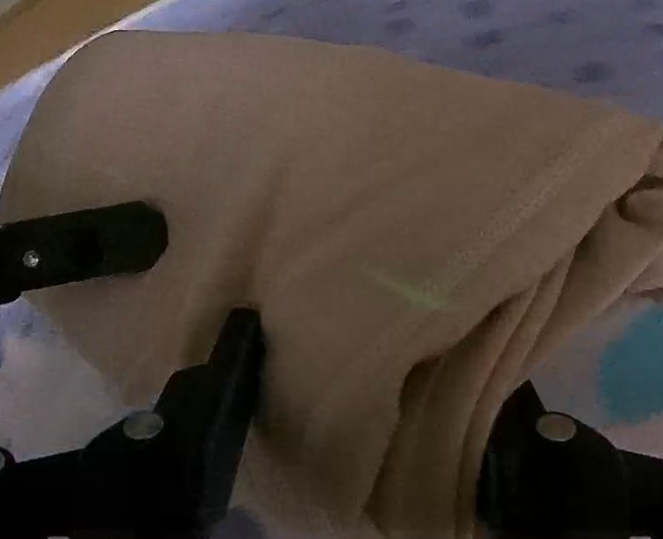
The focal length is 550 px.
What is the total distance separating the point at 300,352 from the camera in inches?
4.19

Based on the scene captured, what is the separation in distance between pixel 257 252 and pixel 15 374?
25.8 cm

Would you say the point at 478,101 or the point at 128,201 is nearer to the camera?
the point at 478,101

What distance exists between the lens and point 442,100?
10.6cm

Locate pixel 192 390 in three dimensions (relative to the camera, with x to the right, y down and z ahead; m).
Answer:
(-0.023, 0.021, 0.089)

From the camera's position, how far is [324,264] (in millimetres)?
108

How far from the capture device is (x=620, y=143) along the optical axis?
0.09 metres

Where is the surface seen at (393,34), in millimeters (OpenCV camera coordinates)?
(33, -122, 262)

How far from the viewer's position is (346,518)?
0.10 m

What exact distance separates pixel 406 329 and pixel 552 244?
0.097 feet

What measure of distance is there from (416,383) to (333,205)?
4.0 cm

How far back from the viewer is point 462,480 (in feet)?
0.28

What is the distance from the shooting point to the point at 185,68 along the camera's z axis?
15.1cm

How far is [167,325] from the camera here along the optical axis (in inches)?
5.30

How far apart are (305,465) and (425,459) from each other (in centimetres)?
2.7

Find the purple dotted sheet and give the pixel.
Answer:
(643, 12)

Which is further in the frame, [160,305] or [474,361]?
[160,305]
